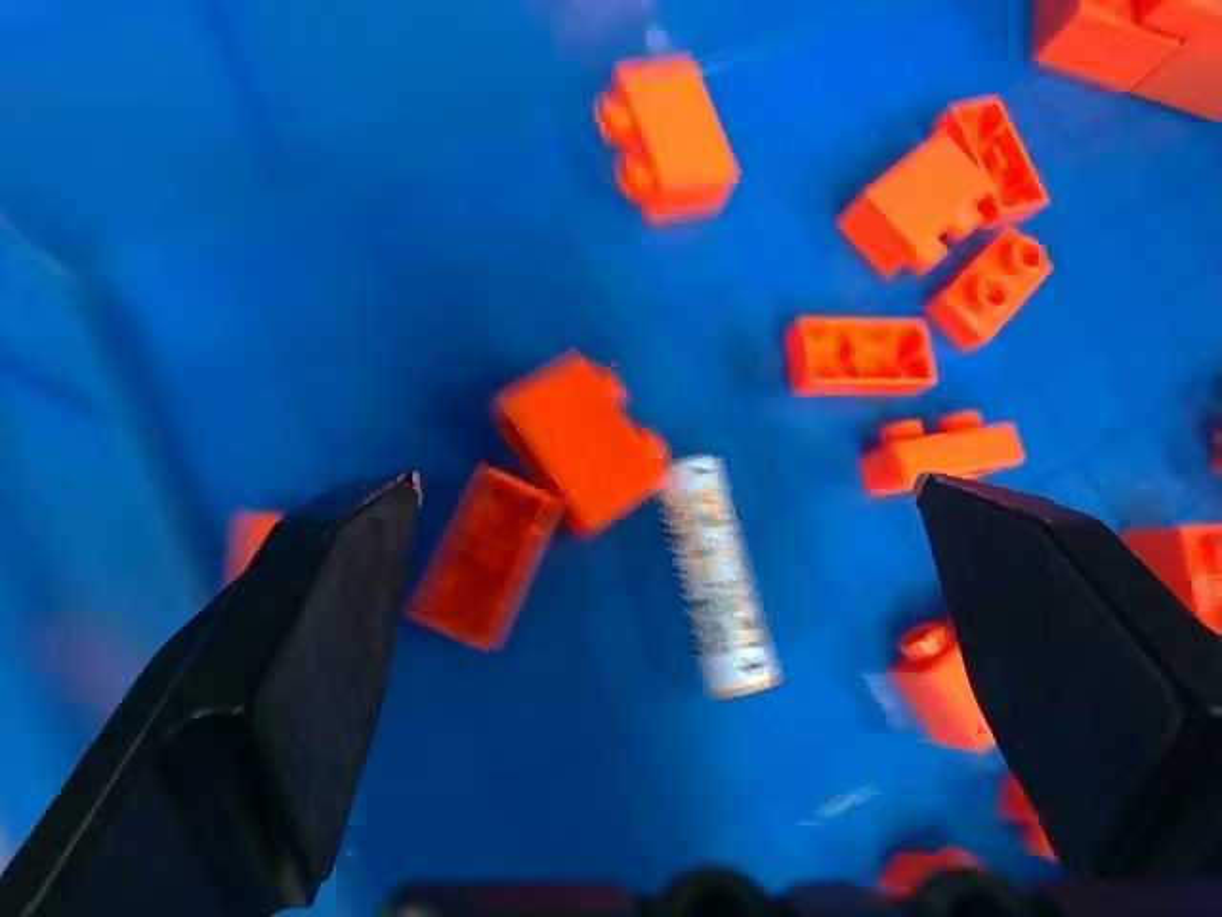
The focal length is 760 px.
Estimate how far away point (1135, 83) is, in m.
0.203
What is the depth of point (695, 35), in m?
0.171
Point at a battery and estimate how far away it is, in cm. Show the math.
Position in the image: (736, 650)
Endpoints: (686, 460), (746, 694)
Size in pixels = sqrt((746 - 686)^2 + (694 - 460)^2) = 242 px
True size: about 4.5 cm
Distance = focal length * true size / size in pixels = 760 * 4.5 / 242 = 14.1 cm
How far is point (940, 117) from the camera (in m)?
0.193
